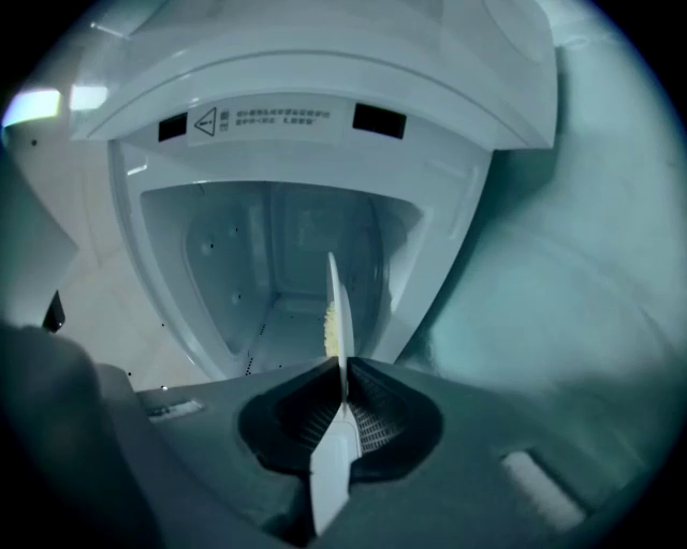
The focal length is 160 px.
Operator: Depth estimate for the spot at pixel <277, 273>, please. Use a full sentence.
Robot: Seen from the camera, the spot at pixel <277, 273> lies at a depth of 14.1 inches.
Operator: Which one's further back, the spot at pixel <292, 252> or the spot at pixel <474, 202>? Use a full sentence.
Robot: Between the spot at pixel <292, 252> and the spot at pixel <474, 202>, the greater distance from the camera belongs to the spot at pixel <292, 252>.
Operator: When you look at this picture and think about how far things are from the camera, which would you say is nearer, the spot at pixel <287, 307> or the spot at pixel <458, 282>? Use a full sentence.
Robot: Between the spot at pixel <458, 282> and the spot at pixel <287, 307>, the nearer to the camera turns out to be the spot at pixel <458, 282>.
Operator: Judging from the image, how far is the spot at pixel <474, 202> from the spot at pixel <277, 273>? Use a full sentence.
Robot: The distance of the spot at pixel <474, 202> from the spot at pixel <277, 273> is about 14.5 inches.
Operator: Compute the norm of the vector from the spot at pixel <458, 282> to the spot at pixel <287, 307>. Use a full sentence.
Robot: Between the spot at pixel <458, 282> and the spot at pixel <287, 307>, the distance is 14.3 inches.
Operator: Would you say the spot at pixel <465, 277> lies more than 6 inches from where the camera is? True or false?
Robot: false
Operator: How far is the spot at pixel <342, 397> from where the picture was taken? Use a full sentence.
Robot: The scene depth at the spot at pixel <342, 397> is 3.8 inches.
